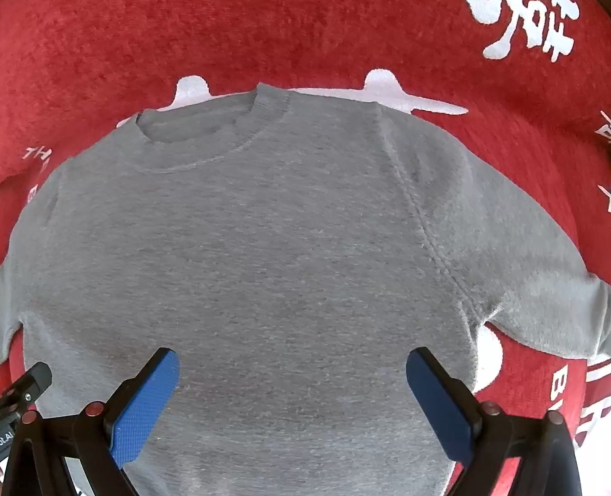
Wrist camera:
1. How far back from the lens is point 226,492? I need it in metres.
0.133 metres
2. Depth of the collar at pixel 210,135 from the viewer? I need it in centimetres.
21.8 centimetres
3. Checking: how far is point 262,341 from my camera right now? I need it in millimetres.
171 millimetres
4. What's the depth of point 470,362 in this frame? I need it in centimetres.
16.1 centimetres
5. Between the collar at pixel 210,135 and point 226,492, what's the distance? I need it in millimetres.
296 millimetres
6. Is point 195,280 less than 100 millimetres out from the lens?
No
